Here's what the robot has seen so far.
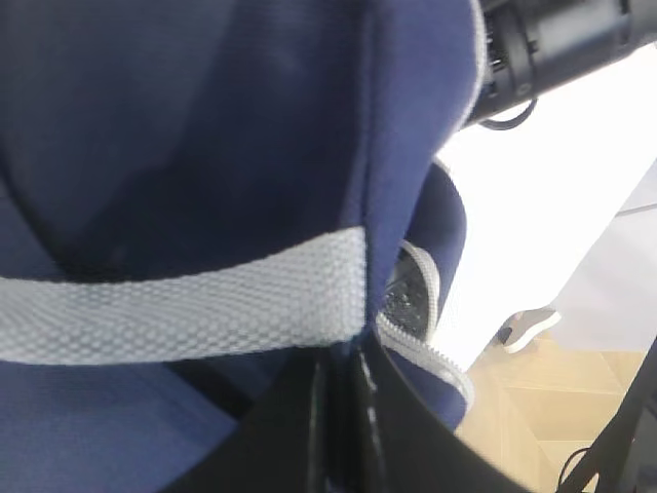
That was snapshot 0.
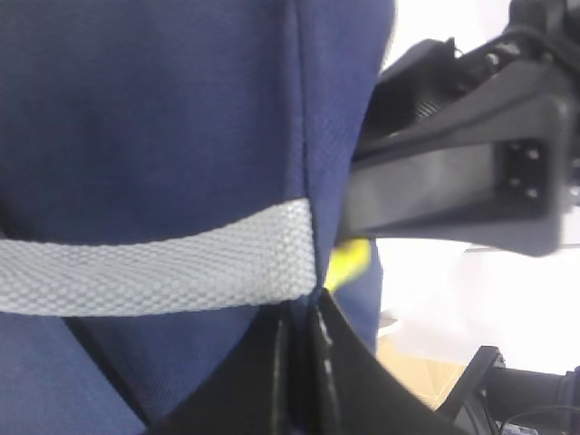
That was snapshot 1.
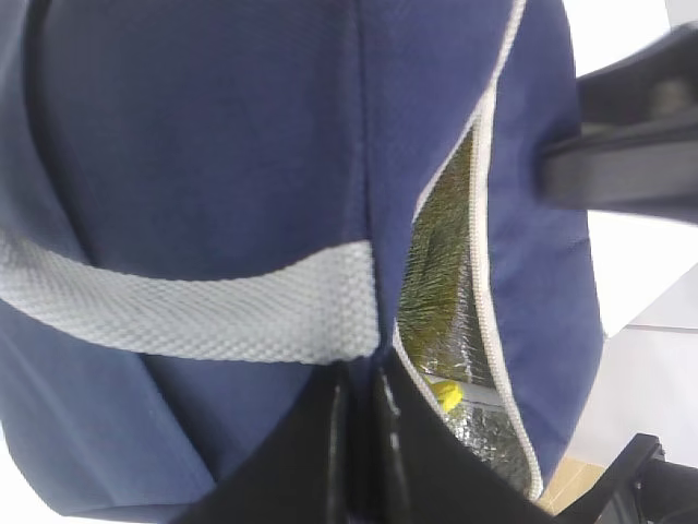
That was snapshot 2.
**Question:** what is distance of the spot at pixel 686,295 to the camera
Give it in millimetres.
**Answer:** about 991 millimetres

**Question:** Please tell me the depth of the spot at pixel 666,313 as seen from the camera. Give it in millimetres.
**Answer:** about 1035 millimetres

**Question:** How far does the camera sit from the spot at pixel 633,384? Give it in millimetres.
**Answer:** about 1143 millimetres

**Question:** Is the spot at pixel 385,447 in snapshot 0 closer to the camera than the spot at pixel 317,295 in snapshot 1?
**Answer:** yes

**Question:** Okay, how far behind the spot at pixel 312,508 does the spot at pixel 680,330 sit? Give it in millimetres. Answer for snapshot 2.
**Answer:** about 958 millimetres

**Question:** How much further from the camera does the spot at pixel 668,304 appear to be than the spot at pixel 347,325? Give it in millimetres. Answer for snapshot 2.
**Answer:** about 927 millimetres

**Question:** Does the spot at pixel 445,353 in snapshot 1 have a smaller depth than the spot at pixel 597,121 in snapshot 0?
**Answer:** no

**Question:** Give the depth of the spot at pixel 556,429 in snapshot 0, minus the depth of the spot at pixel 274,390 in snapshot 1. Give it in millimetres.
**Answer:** 1486 millimetres

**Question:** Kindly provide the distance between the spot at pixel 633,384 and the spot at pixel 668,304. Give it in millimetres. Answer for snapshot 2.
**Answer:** about 218 millimetres

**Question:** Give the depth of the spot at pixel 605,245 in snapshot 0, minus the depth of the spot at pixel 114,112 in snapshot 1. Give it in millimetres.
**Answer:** 971 millimetres

